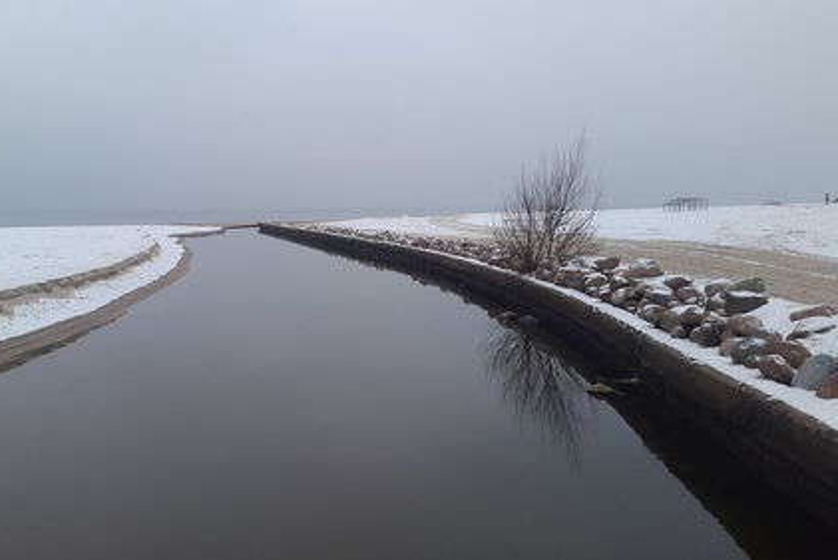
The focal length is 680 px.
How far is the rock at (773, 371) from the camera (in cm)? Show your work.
Opposite edges: (756, 361), (794, 374)
Actual span: about 38.1 cm
Span in the image = sqrt((794 - 756)^2 + (374 - 361)^2) = 40 px
Distance from the camera = focal length * actual span / span in the image = 680 * 38.1 / 40 = 647.7 cm
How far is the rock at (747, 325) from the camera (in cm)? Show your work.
Opposite edges: (727, 325), (762, 325)
Actual span: about 41.9 cm
Span in the image = 762 - 727 = 35 px
Distance from the camera = focal length * actual span / span in the image = 680 * 41.9 / 35 = 814.1 cm
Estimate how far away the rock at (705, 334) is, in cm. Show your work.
Opposite edges: (689, 335), (720, 335)
Actual span: about 38.5 cm
Span in the image = 720 - 689 = 31 px
Distance from the camera = focal length * actual span / span in the image = 680 * 38.5 / 31 = 844.5 cm
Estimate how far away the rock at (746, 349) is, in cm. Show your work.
Opposite edges: (732, 361), (764, 340)
Actual span: about 40.7 cm
Span in the image = sqrt((764 - 732)^2 + (361 - 340)^2) = 38 px
Distance from the camera = focal length * actual span / span in the image = 680 * 40.7 / 38 = 728.3 cm
